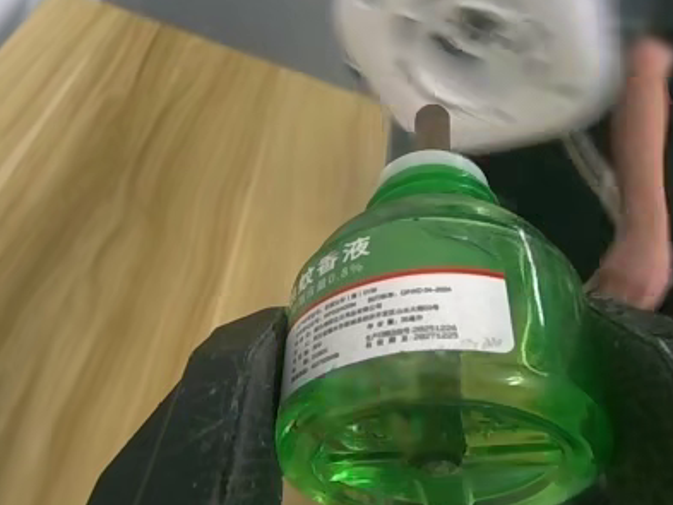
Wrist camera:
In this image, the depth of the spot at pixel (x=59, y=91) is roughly 48.5 cm.
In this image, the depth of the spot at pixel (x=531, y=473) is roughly 8.3 cm.
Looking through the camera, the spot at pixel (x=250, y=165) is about 49.9 cm away.
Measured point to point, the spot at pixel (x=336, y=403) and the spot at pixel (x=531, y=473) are 2.8 cm apart.
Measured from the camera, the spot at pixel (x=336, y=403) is 7.5 cm away.
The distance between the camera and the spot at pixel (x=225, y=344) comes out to 8.1 cm.
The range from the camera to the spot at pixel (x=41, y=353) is 35.4 cm.
